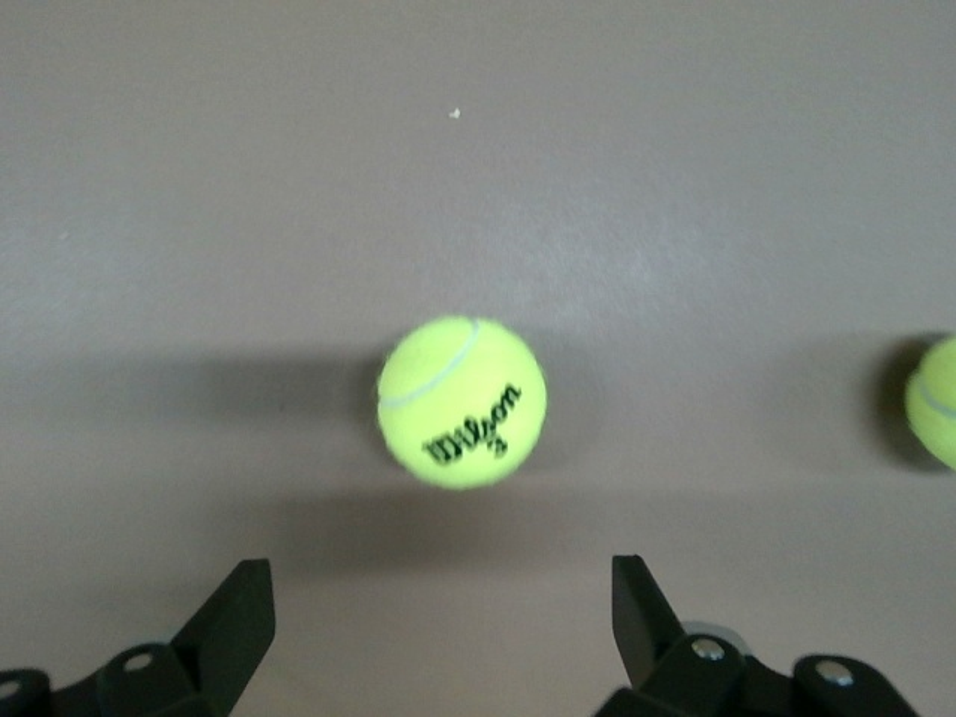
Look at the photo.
**What distance along the pointing axis separates the jaws from the tennis ball seen at (x=463, y=395)? No need to be exact.**
Roughly 0.06 m

**What is the vertical displacement of the tennis ball seen at (x=463, y=395) from the gripper axis in the gripper's frame? No need to be exact.**
Up: 0.04 m

